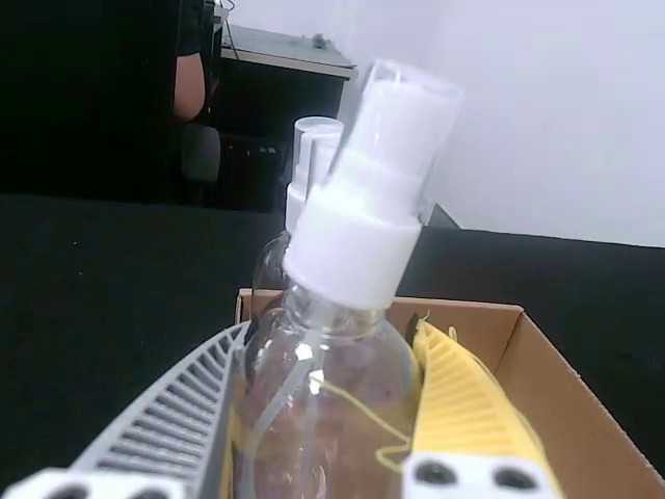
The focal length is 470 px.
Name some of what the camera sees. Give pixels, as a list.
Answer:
- clear bottle (313,417)

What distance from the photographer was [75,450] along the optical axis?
20.1 cm

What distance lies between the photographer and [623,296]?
0.440 meters

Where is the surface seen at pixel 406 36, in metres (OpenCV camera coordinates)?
(0.271, -0.642, 1.483)

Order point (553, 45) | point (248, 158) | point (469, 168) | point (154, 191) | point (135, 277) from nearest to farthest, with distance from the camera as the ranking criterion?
1. point (135, 277)
2. point (154, 191)
3. point (553, 45)
4. point (469, 168)
5. point (248, 158)

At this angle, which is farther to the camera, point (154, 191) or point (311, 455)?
point (154, 191)

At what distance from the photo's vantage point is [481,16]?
1.160 metres

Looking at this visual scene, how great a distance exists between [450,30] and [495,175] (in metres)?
0.454

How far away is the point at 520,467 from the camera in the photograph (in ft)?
0.247

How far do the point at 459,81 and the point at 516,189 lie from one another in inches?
14.96

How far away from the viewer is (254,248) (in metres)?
0.369

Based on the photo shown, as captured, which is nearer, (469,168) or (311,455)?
(311,455)

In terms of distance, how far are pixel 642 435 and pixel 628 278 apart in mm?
232

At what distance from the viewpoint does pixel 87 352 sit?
24.8 centimetres

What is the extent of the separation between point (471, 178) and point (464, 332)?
0.996 meters

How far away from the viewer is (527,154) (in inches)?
39.38

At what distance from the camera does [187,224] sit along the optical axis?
383mm

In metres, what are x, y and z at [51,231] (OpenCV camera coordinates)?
(-0.190, -0.008, 0.336)
